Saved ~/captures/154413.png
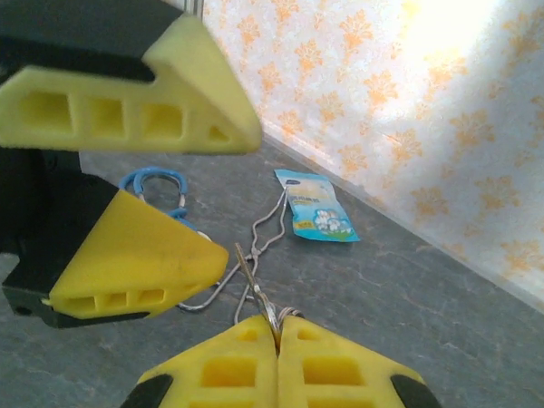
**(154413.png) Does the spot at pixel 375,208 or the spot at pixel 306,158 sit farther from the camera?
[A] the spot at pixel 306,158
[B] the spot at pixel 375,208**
[A]

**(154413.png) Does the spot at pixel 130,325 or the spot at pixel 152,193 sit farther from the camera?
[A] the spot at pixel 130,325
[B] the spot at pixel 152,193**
[B]

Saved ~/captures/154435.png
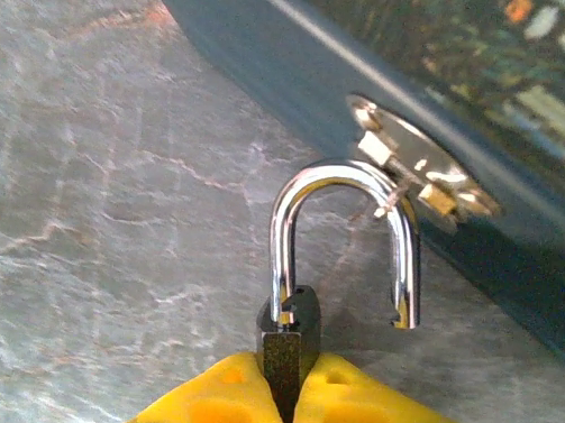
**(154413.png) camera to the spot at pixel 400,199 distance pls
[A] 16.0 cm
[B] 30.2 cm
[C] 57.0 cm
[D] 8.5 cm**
[C]

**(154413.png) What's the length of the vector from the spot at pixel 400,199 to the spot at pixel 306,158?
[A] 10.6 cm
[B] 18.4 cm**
[B]

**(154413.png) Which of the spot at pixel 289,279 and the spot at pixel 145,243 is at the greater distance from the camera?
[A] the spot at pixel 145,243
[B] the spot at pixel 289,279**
[B]

